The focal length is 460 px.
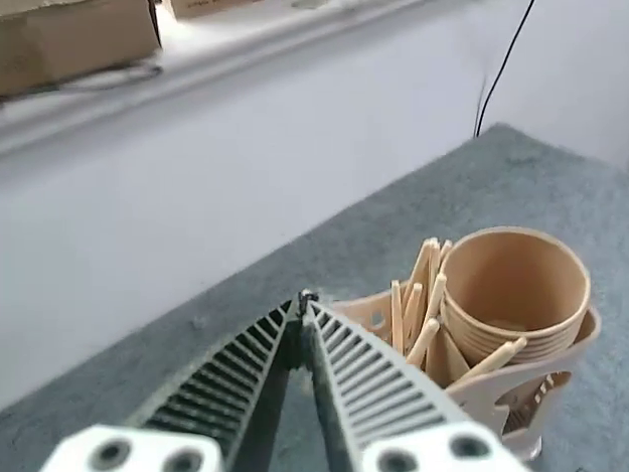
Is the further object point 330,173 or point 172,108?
point 330,173

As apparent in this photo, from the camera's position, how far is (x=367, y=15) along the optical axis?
1.473ft

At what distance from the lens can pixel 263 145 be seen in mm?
475

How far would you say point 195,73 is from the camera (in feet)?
1.260

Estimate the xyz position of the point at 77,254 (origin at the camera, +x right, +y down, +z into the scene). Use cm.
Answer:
(-22.6, 1.7, 43.5)

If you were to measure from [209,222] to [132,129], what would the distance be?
14.0 cm

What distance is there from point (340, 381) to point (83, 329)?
0.459 metres

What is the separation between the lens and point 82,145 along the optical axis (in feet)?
1.226

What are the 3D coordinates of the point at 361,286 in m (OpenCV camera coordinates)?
(0.050, 0.054, 0.487)

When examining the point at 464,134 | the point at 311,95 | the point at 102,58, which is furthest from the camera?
the point at 464,134

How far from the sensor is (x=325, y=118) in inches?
19.68

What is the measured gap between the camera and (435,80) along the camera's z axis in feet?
1.812

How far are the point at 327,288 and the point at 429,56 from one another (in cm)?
28.9

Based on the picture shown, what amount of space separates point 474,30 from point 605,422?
1.401ft

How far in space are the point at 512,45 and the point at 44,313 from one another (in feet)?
2.057

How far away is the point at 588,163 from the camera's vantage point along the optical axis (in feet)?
2.041

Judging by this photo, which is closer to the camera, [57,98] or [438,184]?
[57,98]

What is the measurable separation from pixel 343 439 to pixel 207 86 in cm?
37.4

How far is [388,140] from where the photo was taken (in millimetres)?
574

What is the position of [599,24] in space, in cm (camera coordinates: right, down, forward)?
(40.3, -29.9, 64.6)

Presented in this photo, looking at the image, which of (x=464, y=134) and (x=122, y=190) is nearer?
(x=122, y=190)

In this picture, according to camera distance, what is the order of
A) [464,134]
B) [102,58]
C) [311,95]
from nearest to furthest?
1. [102,58]
2. [311,95]
3. [464,134]

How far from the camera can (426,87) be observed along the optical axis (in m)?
0.551
